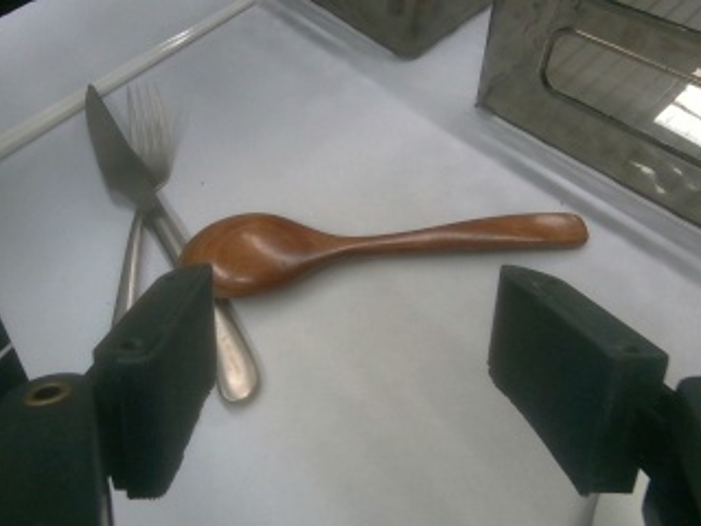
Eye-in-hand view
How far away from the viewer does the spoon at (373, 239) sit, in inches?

8.4 inches

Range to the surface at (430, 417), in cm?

18.7 centimeters

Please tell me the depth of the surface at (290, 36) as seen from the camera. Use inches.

12.1 inches

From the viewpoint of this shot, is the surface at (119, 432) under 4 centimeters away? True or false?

false

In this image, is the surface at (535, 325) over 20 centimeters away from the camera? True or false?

false

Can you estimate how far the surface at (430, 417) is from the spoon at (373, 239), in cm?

7.8 centimeters

